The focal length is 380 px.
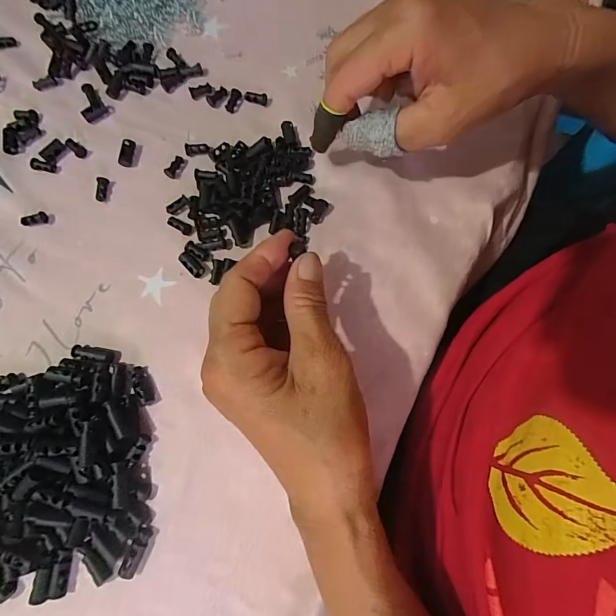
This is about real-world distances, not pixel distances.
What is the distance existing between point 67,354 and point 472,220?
282mm

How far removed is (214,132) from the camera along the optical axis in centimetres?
28.0

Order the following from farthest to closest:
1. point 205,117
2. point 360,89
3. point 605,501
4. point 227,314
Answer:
point 205,117
point 360,89
point 227,314
point 605,501

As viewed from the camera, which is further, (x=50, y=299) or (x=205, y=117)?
(x=205, y=117)

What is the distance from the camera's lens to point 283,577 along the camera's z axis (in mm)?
210

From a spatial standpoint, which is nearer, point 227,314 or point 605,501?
point 605,501

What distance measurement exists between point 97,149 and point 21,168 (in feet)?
0.19

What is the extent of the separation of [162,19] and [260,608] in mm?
420

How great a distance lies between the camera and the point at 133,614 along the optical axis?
208mm

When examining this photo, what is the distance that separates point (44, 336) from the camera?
0.25 metres

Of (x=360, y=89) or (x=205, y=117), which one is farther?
(x=205, y=117)

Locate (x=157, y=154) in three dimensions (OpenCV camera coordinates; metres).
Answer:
(-0.112, -0.115, 0.280)

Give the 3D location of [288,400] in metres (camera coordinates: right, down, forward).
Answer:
(-0.009, 0.040, 0.163)

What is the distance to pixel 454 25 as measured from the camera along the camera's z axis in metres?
0.18

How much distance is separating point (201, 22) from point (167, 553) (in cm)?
38.1

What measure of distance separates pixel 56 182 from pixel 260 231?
0.16 metres

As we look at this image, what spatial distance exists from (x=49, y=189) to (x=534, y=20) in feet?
1.05

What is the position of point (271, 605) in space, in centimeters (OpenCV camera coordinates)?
(-2.0, 16.4, 20.7)

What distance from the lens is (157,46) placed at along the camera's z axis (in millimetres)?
300

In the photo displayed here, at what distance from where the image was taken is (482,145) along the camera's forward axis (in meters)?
0.27

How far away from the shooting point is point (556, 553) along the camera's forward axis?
0.13 m

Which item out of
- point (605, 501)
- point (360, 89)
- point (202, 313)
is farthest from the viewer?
point (202, 313)

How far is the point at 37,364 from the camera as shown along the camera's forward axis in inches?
9.68
